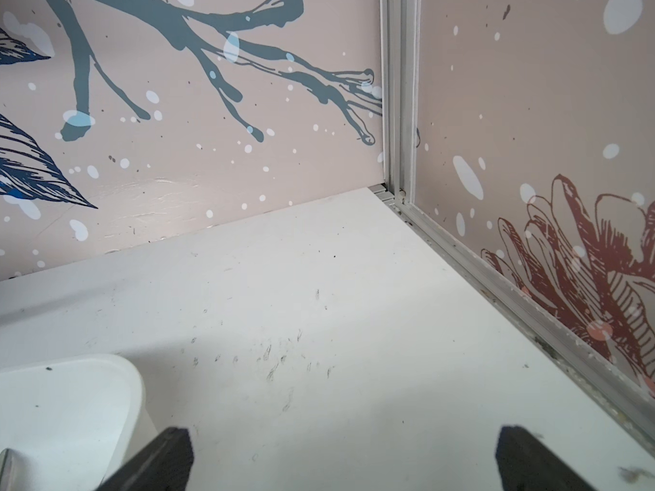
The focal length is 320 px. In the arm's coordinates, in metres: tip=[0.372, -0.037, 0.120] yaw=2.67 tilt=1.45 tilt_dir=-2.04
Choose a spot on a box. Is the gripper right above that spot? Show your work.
Box: pixel (27, 397)
Where the gripper would land: below the image
Error right in the image ~ -0.214 m
Error up in the image ~ 0.080 m
Image right, in the arm's axes = (cos(yaw), sin(yaw)) = (cos(2.67), sin(2.67)) = (-0.891, 0.454)
Image up, in the arm's axes = (-sin(yaw), cos(yaw)) = (-0.454, -0.891)
Move = error right * image right + error up * image up = -0.214 * (-0.891, 0.454) + 0.080 * (-0.454, -0.891) = (0.154, -0.168) m
Goal = tip + move = (0.372, -0.037) + (0.154, -0.168) = (0.526, -0.205) m
Distance to move = sqrt(0.154**2 + (-0.168)**2) = 0.228 m
Lined up (within 0.02 m)? 0.228 >= 0.02, so no
